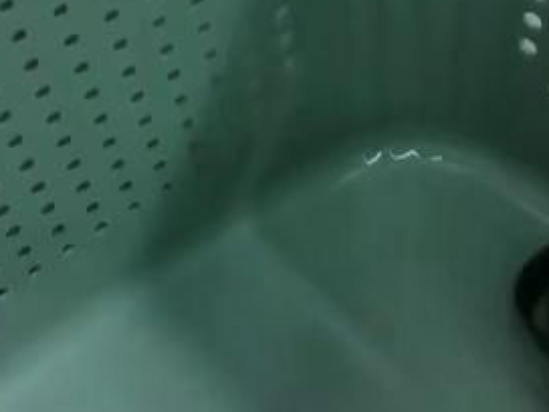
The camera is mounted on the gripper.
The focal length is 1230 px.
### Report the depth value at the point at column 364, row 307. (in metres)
0.345 metres

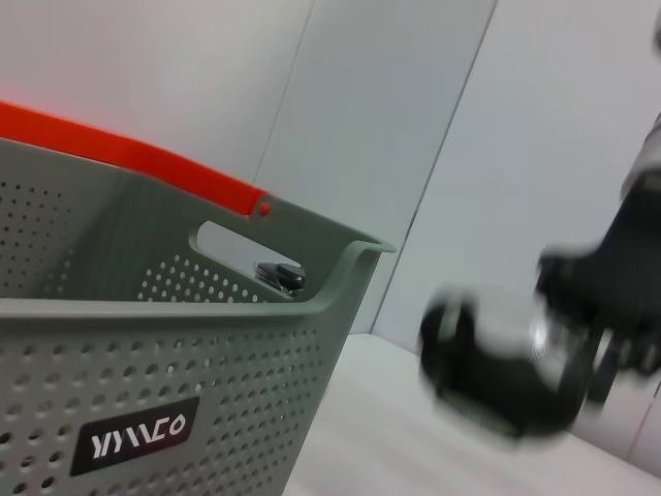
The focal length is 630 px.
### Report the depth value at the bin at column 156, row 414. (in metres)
0.252 metres

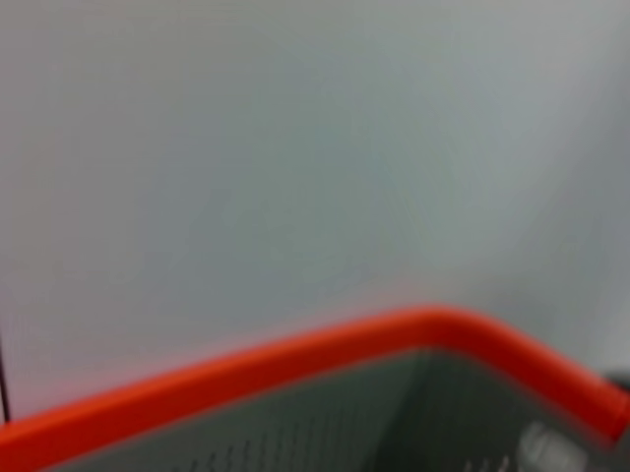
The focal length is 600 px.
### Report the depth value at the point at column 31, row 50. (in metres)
0.194 metres

